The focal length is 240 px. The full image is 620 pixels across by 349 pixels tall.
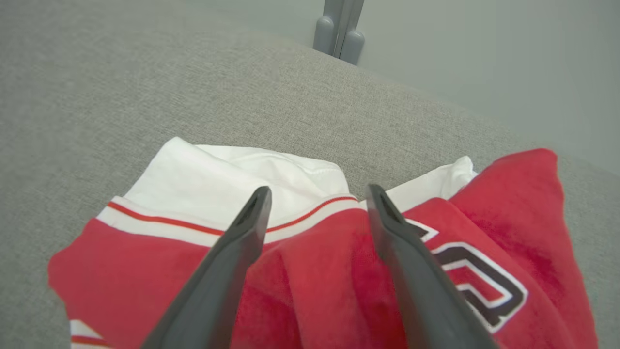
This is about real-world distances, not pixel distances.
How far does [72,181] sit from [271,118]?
149 mm

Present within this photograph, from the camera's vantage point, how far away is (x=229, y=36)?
25.6 cm

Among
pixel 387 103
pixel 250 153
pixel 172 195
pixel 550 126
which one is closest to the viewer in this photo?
pixel 172 195

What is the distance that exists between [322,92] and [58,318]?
0.252m

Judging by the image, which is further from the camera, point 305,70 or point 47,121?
point 305,70

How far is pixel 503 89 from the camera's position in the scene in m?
0.459

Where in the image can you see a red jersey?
(329, 286)

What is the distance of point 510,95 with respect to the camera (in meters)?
0.463

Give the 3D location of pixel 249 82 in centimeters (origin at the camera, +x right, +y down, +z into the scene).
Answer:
(-5.7, -8.7, 22.6)

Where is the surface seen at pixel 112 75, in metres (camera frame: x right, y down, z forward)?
(-0.174, -0.087, 0.203)

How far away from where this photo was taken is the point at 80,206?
152 millimetres

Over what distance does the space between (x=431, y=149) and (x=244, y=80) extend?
0.624 ft

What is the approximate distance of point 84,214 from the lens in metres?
0.151

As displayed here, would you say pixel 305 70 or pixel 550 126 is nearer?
pixel 305 70

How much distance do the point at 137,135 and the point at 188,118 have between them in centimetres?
3.9

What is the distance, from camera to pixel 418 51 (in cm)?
46.4

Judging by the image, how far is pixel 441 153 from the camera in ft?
0.747

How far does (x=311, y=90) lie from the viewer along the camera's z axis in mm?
236
